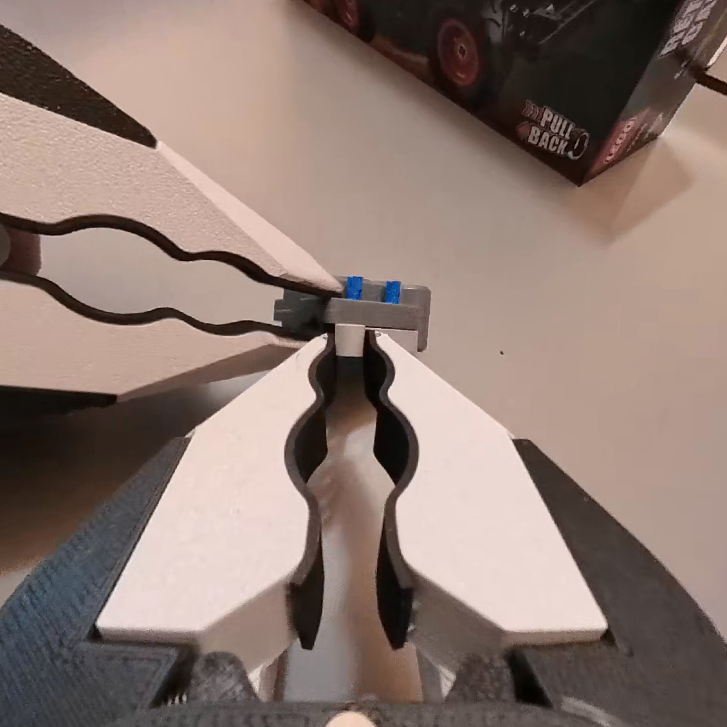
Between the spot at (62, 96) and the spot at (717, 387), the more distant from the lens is the spot at (717, 387).
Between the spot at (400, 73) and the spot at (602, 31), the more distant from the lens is the spot at (400, 73).
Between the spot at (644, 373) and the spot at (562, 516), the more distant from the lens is the spot at (644, 373).
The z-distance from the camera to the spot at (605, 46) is 24.8 centimetres.
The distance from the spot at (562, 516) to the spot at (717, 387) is 18.8 centimetres.
